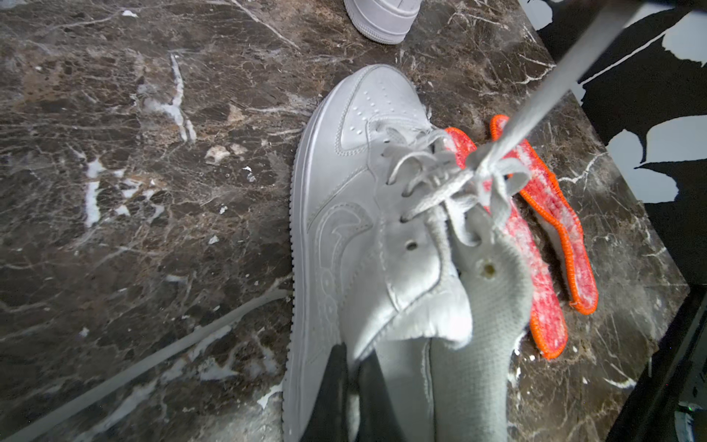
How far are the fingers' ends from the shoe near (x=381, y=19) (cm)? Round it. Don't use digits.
twenty-nine centimetres

